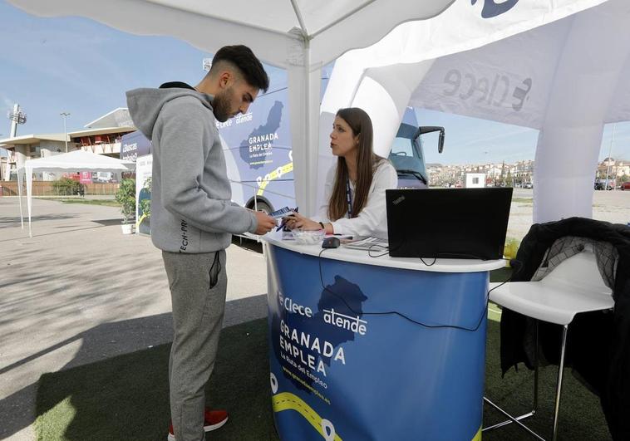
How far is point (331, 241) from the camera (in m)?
1.52
